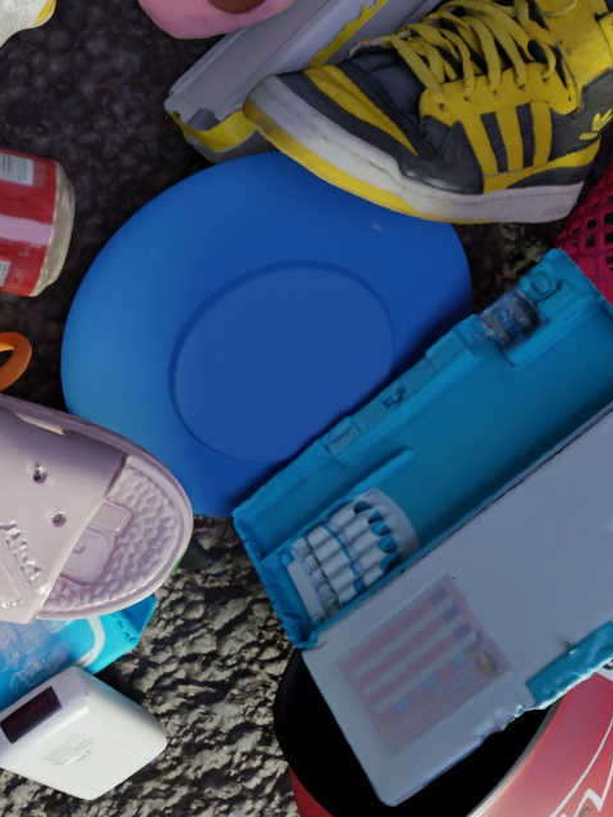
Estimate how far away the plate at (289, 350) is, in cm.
61.7
